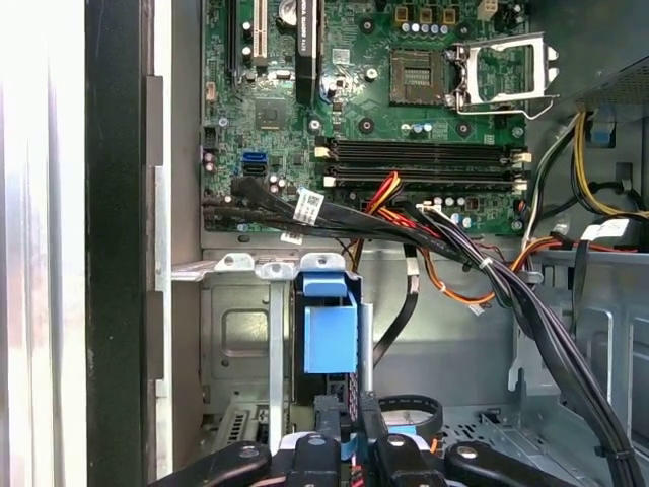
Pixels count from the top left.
* **estimated 3D distance, the disk seen at 330,330 to point 569,265:** 18.5 centimetres
* **estimated 3D distance, point 77,80 to point 429,59:** 24.9 centimetres
* **estimated 3D distance, point 28,428 to point 87,294:** 25.1 centimetres
* **estimated 3D distance, point 40,369 to point 374,472:** 30.1 centimetres
* **point 28,428 vs point 87,294 closest:** point 87,294
* **depth of point 374,472:** 10.7 centimetres
* **point 77,80 vs point 40,369 closest:** point 77,80
